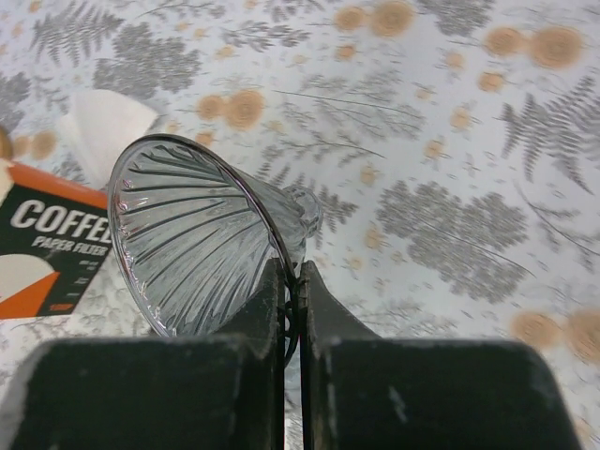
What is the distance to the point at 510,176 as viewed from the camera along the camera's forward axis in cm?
30.4

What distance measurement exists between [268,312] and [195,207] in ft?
0.362

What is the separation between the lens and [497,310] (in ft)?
0.951

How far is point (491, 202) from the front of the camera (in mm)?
305

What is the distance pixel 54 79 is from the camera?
1.580 ft

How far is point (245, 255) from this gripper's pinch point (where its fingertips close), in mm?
50

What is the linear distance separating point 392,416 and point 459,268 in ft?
0.989

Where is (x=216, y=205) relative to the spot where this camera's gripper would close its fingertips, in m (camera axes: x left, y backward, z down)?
(0.040, -0.038, -0.028)

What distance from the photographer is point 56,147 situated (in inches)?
18.06

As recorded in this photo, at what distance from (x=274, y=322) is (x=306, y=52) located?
358 millimetres

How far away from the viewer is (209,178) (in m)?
0.179

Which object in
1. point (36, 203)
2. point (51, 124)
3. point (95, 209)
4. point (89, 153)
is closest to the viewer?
point (36, 203)

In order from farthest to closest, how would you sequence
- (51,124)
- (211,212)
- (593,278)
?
1. (51,124)
2. (593,278)
3. (211,212)

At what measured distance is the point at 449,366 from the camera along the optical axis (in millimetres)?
32

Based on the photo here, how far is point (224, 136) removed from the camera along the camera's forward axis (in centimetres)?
39.1

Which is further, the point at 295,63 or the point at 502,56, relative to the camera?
the point at 295,63

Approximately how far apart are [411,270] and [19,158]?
504 mm

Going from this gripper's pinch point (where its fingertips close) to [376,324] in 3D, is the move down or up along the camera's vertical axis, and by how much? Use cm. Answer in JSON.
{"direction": "down", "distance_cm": 6.7}

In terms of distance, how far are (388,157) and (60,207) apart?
11.85 inches

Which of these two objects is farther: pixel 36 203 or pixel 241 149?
pixel 241 149

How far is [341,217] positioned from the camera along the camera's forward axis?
33.9 cm

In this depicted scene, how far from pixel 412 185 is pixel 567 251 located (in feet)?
0.423

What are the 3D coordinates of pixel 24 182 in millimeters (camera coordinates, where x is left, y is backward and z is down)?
(223, -296, -36)

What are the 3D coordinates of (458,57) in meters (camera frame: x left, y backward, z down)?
(-0.147, -0.334, -0.155)

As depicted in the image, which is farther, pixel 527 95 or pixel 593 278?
pixel 527 95

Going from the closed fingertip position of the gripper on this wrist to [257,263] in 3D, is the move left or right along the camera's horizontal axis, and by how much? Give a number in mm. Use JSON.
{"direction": "left", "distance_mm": 19}

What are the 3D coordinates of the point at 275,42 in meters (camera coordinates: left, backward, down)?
(0.025, -0.393, -0.198)
